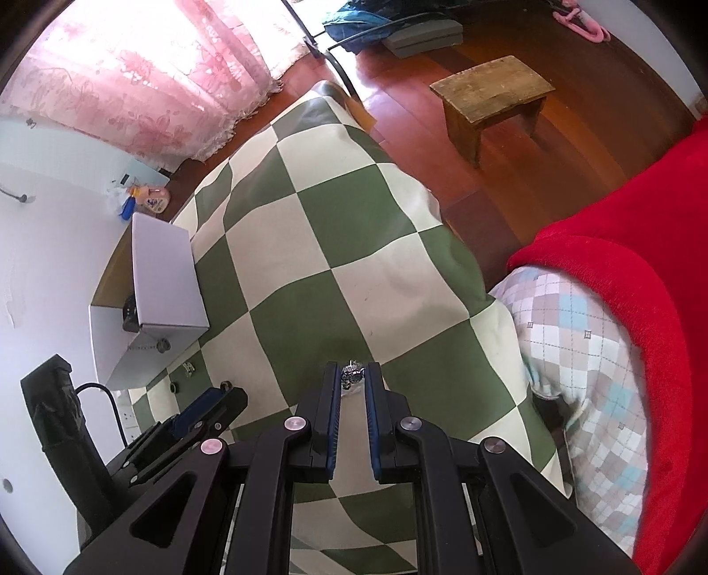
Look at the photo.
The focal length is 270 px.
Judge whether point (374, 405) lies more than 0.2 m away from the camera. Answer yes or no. No.
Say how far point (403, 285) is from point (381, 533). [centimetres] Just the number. 20
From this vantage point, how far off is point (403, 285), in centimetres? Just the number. 19
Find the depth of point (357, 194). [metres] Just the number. 0.22
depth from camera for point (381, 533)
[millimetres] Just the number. 160
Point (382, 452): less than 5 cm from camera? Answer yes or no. No.
